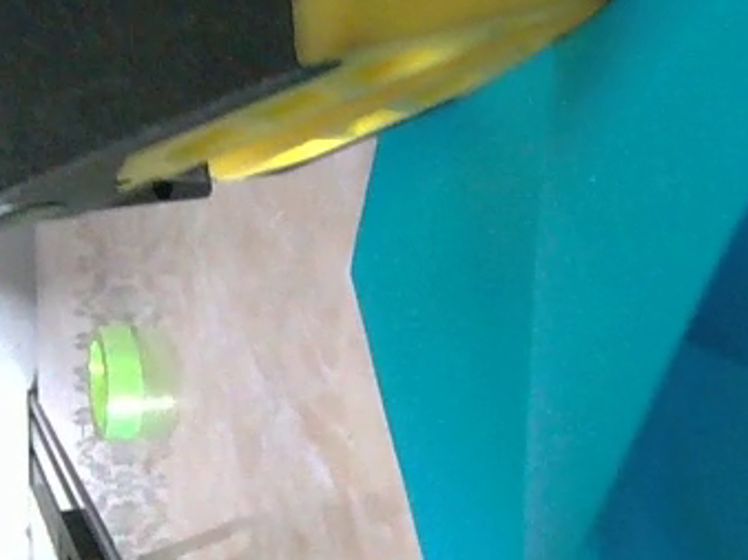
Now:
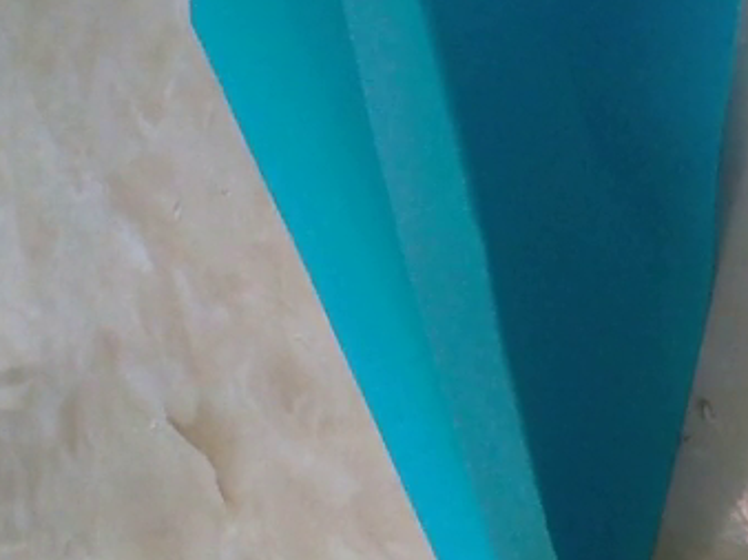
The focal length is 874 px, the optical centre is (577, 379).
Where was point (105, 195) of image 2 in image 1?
[297, 420]
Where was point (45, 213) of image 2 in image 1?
[253, 428]
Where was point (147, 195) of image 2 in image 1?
[328, 426]
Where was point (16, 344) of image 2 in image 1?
[232, 532]
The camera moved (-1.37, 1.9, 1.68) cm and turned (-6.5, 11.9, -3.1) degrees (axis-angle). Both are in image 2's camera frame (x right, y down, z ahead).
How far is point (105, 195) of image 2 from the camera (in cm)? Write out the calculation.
Match in image 1: (297, 420)
Lens distortion: small
Corrected for the turn = (297, 420) rotated by (6.5, -11.9, 3.1) degrees = (79, 298)
Disparity in y = 298 - 195 = 103 px
Pixels from centre = 298 - 379 = -81 px
Depth = (focal length * move down - pixels from centre * move ahead) / disparity = (874 * 1.9 - (-81) * 1.68) / 103 = (1660.6 - (-136.08)) / 103 = 1796.68 / 103 = 17.4 cm
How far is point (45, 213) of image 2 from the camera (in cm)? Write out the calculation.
Match in image 1: (253, 428)
Lens distortion: too large to triangulate
Depth by eye: about 19.1 cm
